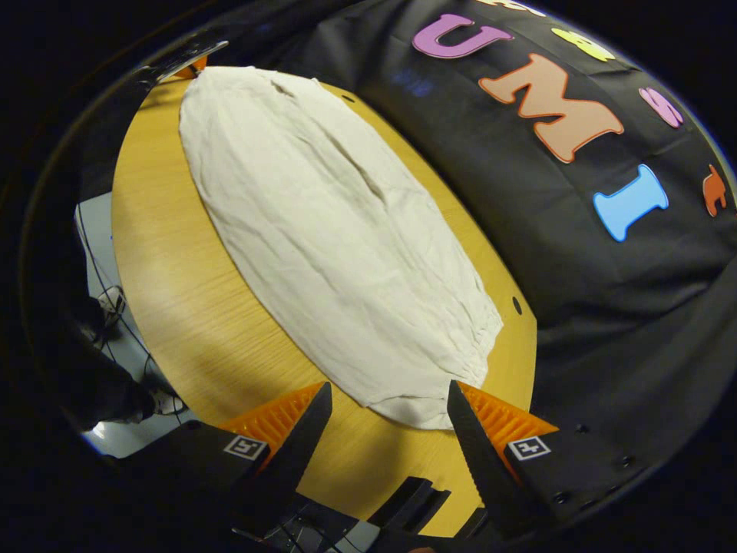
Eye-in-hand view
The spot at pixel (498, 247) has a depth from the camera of 0.657 m.
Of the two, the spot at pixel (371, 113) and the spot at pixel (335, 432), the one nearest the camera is the spot at pixel (335, 432).
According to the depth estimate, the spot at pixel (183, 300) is 0.124 m from the camera.
